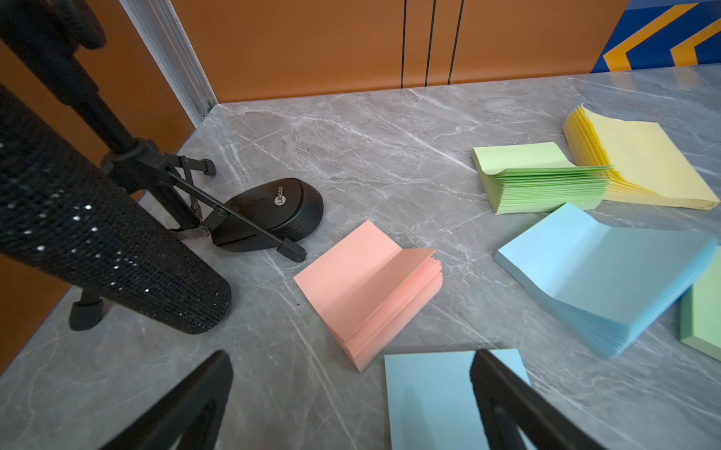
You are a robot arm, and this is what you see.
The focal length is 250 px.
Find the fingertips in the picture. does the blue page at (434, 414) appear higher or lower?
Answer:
lower
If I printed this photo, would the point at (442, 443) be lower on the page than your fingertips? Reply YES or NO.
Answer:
YES
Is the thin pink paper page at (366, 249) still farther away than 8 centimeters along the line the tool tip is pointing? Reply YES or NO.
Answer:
YES
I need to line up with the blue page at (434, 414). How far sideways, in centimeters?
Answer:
right 4 centimeters
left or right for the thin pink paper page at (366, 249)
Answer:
right
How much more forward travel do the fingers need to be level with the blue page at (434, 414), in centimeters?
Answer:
1 centimeter
